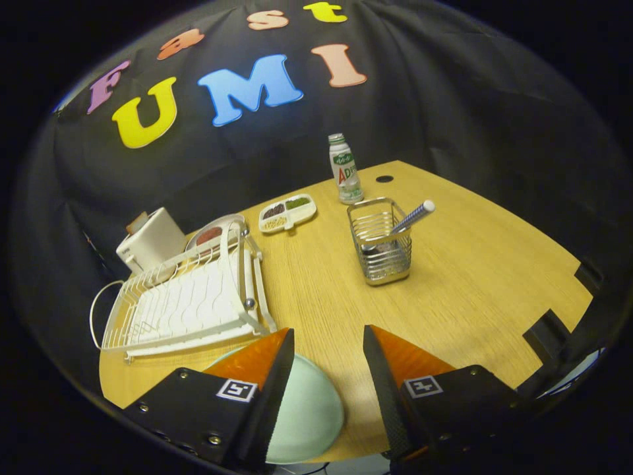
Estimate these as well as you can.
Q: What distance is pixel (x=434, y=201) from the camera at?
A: 17.5 inches
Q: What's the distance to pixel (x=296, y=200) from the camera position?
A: 25.3 inches
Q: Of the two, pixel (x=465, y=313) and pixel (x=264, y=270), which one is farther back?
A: pixel (x=264, y=270)
